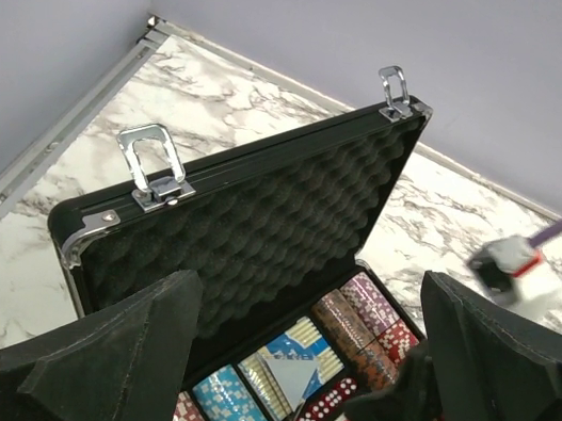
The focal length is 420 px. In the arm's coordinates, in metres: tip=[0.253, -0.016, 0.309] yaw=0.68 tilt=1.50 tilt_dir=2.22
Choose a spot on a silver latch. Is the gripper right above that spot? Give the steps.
Silver latch: pixel (153, 194)
Going straight down, the gripper lands at: (198, 417)
Offset right in the picture ≈ -0.064 m
Offset up in the picture ≈ 0.064 m
Picture right, in the arm's axes = (cos(yaw), sin(yaw)) = (cos(0.68), sin(0.68)) = (0.778, 0.629)
Picture up, in the arm's axes = (-sin(yaw), cos(yaw)) = (-0.629, 0.778)
Move = offset right * picture right + offset up * picture up = -0.064 * (0.778, 0.629) + 0.064 * (-0.629, 0.778) = (-0.090, 0.010) m
Goal = tip + move = (0.253, -0.016) + (-0.090, 0.010) = (0.163, -0.006) m
Distance to move = sqrt((-0.090)^2 + 0.010^2) = 0.091 m
Lined up (within 0.02 m)? 0.091 >= 0.02, so no
